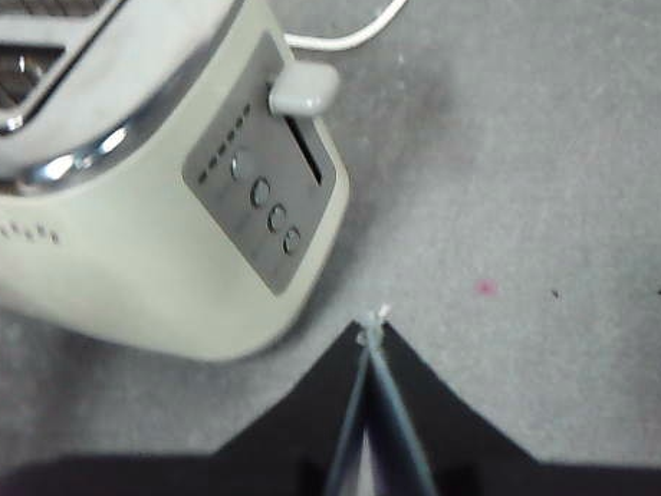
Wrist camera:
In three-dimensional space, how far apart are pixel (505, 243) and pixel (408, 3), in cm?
23.8 centimetres

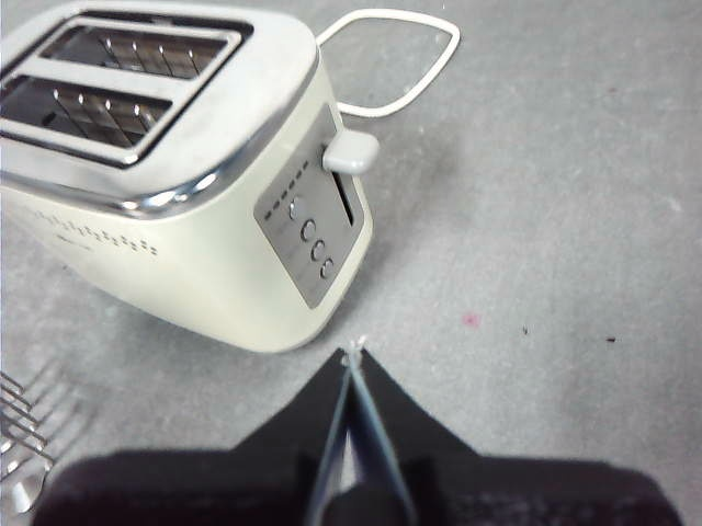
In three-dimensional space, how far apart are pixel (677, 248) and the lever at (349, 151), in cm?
24.6 centimetres

